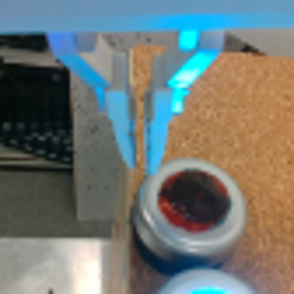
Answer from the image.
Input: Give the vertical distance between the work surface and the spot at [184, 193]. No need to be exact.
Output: 4 cm.
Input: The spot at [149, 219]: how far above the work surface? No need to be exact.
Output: 3 cm.
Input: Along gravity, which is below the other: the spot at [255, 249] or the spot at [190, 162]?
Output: The spot at [255, 249].
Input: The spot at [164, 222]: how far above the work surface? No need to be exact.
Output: 4 cm.
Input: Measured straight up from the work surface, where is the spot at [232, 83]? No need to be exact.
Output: 0 cm.
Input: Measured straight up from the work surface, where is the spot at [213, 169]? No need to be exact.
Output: 4 cm.
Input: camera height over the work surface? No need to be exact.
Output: 22 cm.
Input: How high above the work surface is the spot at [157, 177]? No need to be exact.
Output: 4 cm.
